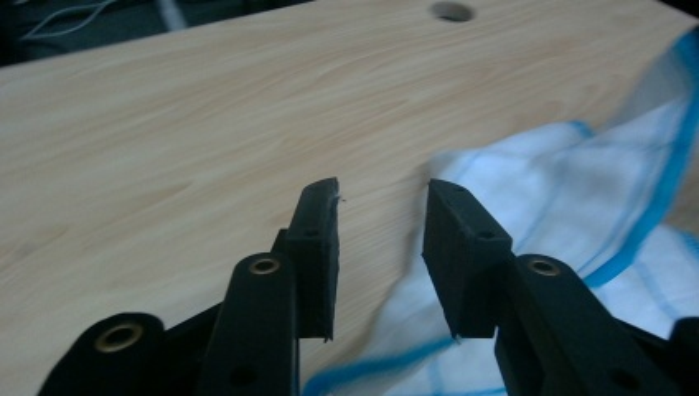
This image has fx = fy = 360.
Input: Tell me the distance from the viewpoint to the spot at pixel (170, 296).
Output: 7.3 in.
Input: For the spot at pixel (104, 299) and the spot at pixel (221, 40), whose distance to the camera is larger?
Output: The spot at pixel (221, 40).
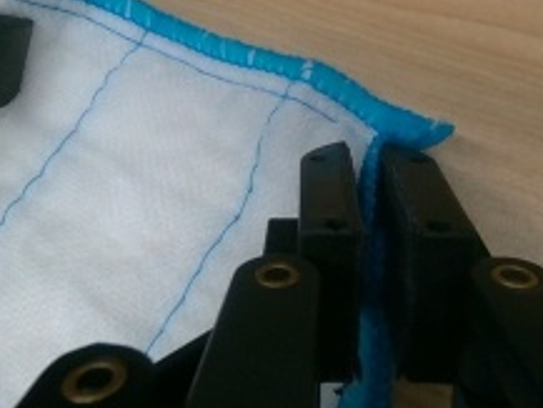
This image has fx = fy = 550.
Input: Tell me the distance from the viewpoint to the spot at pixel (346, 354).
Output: 3.1 in.
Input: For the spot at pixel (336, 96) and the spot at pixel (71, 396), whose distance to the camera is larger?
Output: The spot at pixel (336, 96).
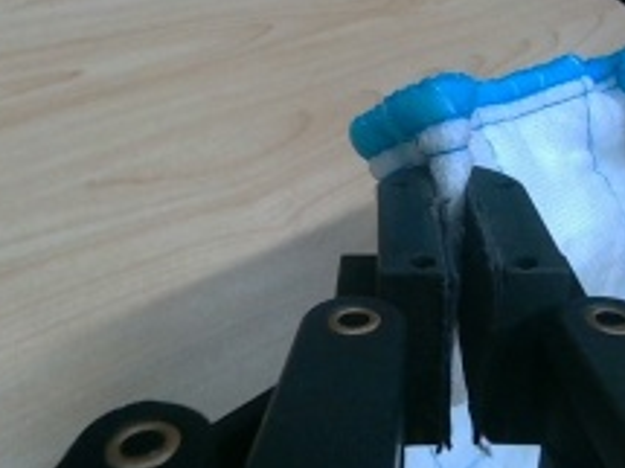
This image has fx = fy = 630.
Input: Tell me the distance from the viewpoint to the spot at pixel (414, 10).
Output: 14.3 in.
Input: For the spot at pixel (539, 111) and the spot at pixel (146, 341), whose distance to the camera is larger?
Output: The spot at pixel (146, 341).
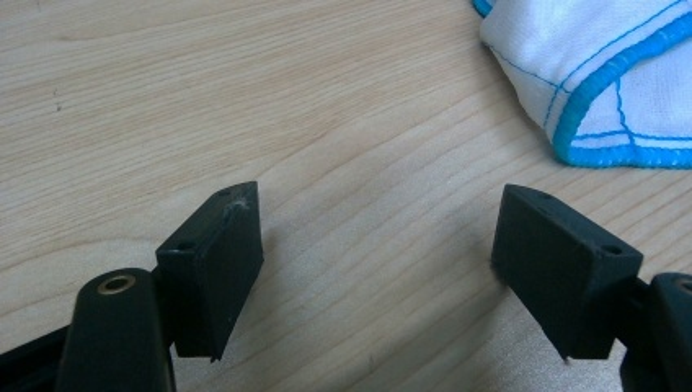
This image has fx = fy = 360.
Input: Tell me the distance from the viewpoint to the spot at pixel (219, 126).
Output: 5.0 in.
